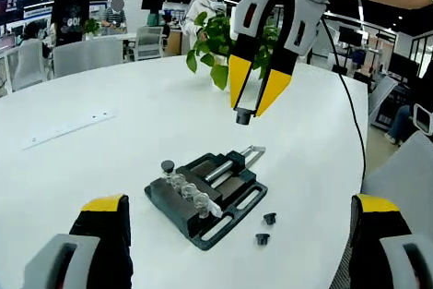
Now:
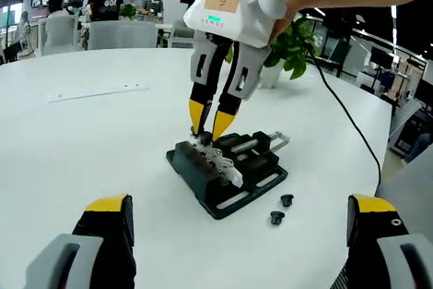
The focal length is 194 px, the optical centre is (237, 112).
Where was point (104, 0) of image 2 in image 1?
[67, 19]
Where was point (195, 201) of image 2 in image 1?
[180, 235]
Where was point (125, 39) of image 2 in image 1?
[92, 57]
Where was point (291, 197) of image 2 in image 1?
[274, 214]
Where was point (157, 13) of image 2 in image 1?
[120, 23]
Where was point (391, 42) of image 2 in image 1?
[358, 19]
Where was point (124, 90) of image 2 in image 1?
[94, 121]
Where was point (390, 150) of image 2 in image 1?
[371, 127]
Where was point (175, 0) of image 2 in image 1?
[136, 7]
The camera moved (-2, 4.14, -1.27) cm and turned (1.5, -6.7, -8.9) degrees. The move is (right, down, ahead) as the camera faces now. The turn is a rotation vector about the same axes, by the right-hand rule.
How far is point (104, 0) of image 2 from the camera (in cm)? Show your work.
Match in image 1: (67, 19)
Lens distortion: too large to triangulate
Depth ≈ 154.4 cm
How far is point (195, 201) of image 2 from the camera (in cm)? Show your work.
Match in image 1: (180, 235)
Lens distortion: too large to triangulate
Depth ≈ 22.3 cm
